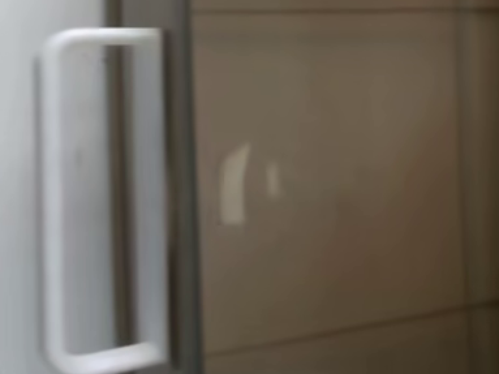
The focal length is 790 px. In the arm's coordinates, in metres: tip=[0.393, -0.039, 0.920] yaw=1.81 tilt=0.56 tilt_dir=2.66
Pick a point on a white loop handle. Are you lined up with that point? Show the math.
White loop handle: at (151, 349)
Spot straight below the gripper: (62, 169)
Error right in the picture ≈ 0.016 m
Error up in the picture ≈ -0.049 m
Picture right, in the arm's axes = (cos(yaw), sin(yaw)) = (cos(1.81), sin(1.81)) = (-0.237, 0.972)
Picture up, in the arm's axes = (-sin(yaw), cos(yaw)) = (-0.972, -0.237)
Move = error right * picture right + error up * picture up = 0.016 * (-0.237, 0.972) + (-0.049) * (-0.972, -0.237) = (0.044, 0.027) m
New position = tip + move = (0.393, -0.039) + (0.044, 0.027) = (0.437, -0.012) m
Length of the move = sqrt(0.044^2 + 0.027^2) = 0.052 m
Lined up (within 0.02 m)? 0.052 >= 0.02, so no
